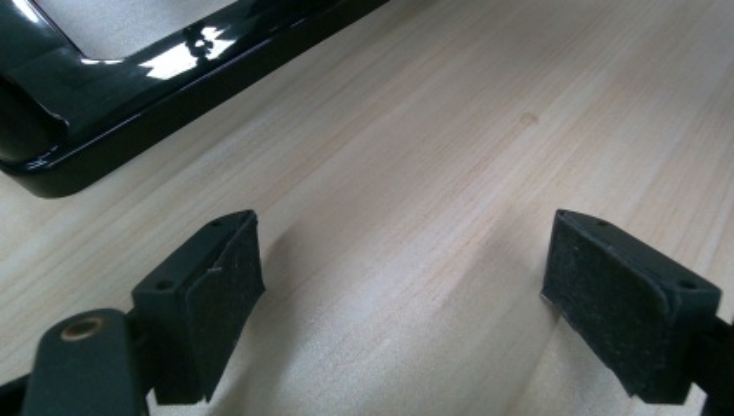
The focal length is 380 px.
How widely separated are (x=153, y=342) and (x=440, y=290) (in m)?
0.070

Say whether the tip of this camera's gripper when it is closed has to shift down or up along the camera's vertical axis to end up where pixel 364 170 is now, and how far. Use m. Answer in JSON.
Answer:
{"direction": "up", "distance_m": 0.020}

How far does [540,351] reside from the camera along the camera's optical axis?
96 millimetres

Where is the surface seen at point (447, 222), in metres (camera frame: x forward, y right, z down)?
(0.114, 0.024, 0.004)

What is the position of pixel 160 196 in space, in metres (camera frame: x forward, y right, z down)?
(0.116, -0.064, -0.004)

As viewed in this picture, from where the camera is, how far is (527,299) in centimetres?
10.3

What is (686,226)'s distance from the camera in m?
0.113

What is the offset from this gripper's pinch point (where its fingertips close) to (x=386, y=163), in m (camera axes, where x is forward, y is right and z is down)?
(0.010, -0.003, -0.022)

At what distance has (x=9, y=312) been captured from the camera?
0.325 ft

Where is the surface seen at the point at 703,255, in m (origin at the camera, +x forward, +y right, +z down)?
(0.109, 0.098, 0.014)

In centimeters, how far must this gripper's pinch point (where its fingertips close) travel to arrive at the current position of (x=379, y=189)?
1.5

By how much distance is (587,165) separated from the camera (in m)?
0.124

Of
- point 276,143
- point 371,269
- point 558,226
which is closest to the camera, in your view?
point 558,226

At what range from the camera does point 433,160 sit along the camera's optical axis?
0.124 metres

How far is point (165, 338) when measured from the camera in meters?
0.061

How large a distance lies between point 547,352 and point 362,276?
0.052 metres

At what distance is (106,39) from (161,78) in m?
0.049

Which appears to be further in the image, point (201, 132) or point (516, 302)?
point (201, 132)

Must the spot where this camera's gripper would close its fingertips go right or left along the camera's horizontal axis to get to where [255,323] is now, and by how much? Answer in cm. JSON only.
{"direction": "left", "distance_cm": 3.9}

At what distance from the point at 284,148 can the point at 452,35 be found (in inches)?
3.36

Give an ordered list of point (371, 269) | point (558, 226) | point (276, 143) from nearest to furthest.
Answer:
1. point (558, 226)
2. point (371, 269)
3. point (276, 143)

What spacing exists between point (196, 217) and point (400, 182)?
0.208 ft

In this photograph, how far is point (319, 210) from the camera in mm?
115

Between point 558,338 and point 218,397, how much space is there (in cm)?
8.7

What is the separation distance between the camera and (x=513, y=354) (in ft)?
0.314

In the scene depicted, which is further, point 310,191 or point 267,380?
point 310,191
